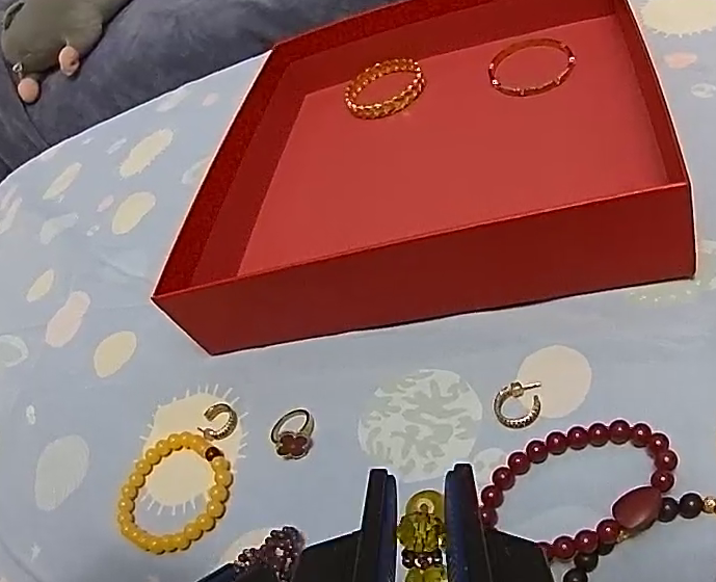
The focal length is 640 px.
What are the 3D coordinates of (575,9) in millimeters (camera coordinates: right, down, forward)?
(140, -190, 385)

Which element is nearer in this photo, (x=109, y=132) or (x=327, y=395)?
(x=327, y=395)

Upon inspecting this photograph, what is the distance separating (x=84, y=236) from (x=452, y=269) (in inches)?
14.43

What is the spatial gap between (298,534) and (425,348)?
94 millimetres

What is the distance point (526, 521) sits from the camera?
0.674 feet

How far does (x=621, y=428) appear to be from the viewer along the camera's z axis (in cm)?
20.5

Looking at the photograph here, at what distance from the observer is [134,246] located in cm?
44.7

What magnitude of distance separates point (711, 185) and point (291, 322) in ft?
0.67

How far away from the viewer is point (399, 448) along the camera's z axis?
247 millimetres

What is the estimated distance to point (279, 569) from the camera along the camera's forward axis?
232mm

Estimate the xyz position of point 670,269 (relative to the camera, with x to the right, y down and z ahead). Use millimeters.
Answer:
(122, -10, 232)

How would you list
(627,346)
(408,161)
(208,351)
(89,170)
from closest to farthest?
1. (627,346)
2. (208,351)
3. (408,161)
4. (89,170)

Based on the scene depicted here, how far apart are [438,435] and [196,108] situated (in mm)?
435

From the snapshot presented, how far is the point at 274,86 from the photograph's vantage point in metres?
0.44

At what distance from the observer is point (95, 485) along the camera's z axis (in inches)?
12.22

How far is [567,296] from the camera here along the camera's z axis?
10.05 inches

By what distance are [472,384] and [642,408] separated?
6.9cm

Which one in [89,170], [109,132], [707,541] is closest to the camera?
[707,541]

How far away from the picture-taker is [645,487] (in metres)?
0.18

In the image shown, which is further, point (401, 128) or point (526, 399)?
point (401, 128)

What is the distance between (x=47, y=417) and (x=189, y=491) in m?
0.15

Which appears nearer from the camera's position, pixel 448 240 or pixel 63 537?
pixel 448 240

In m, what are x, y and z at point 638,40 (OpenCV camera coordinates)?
(0.133, -0.125, 0.276)
